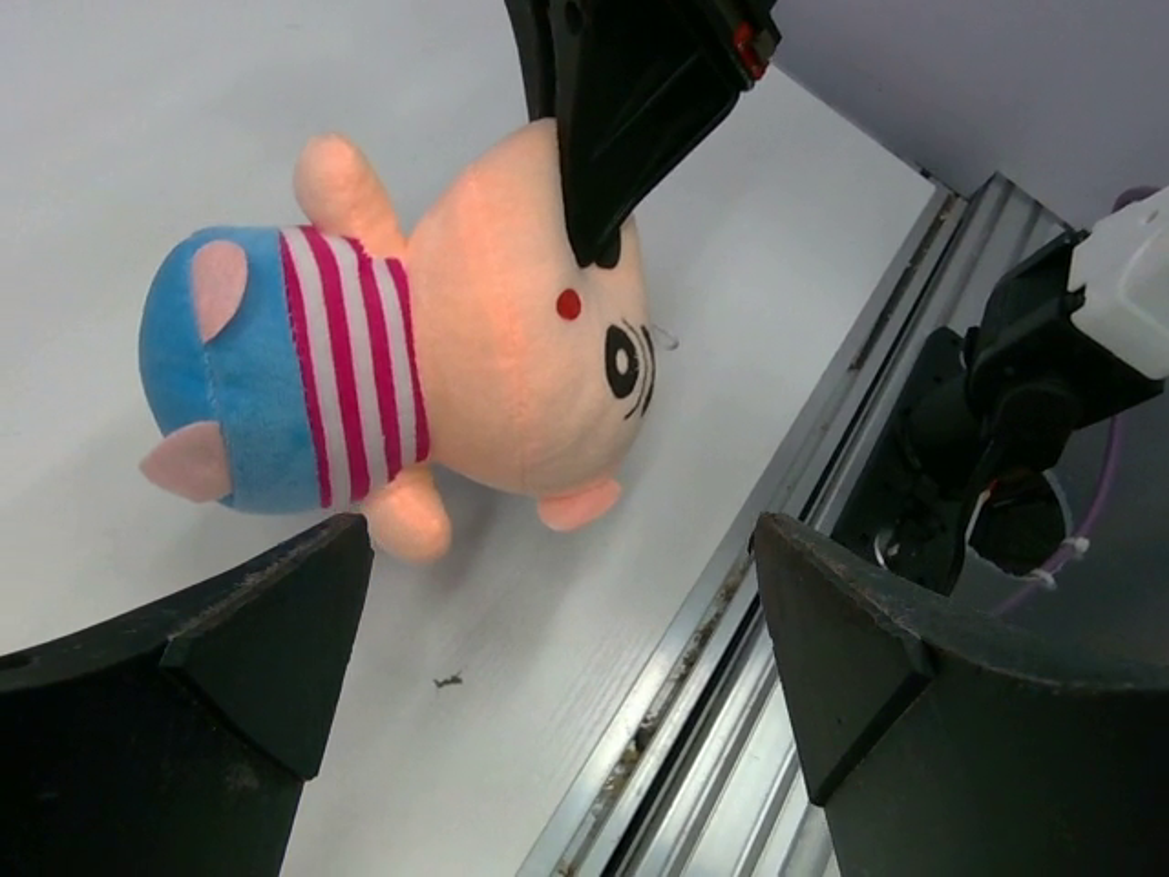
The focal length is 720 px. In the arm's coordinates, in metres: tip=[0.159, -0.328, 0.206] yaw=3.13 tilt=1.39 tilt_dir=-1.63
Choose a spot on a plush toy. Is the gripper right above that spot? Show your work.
Plush toy: pixel (338, 355)
Spot straight below the gripper: (457, 687)
Error right in the image: about -0.056 m
Error up in the image: about 0.062 m
Image right, in the arm's axes = (cos(yaw), sin(yaw)) = (cos(3.13), sin(3.13)) = (-1.000, 0.012)
Image up, in the arm's axes = (-sin(yaw), cos(yaw)) = (-0.012, -1.000)
Move = error right * image right + error up * image up = -0.056 * (-1.000, 0.012) + 0.062 * (-0.012, -1.000) = (0.055, -0.063) m
Goal = tip + move = (0.159, -0.328) + (0.055, -0.063) = (0.214, -0.391) m
Length of the move = sqrt(0.055^2 + (-0.063)^2) = 0.084 m
Lined up (within 0.02 m)? 0.084 >= 0.02, so no
